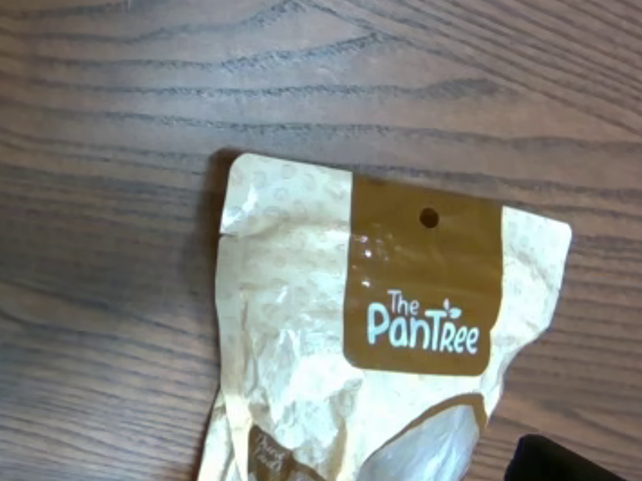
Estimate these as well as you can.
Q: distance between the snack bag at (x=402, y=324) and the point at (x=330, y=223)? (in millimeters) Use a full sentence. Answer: The direct distance between the snack bag at (x=402, y=324) and the point at (x=330, y=223) works out to 43 mm.
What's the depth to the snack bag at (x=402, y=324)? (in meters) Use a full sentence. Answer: Looking through the camera, the snack bag at (x=402, y=324) is about 0.208 m away.
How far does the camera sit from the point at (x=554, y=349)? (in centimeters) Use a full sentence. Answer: The camera sees the point at (x=554, y=349) at a depth of 28.2 cm.
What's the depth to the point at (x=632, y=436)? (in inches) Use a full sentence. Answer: Looking through the camera, the point at (x=632, y=436) is about 12.3 in away.
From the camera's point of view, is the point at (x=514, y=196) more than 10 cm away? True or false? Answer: true
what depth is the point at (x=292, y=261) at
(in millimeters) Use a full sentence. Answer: The estimated depth of the point at (x=292, y=261) from the camera is 196 mm.
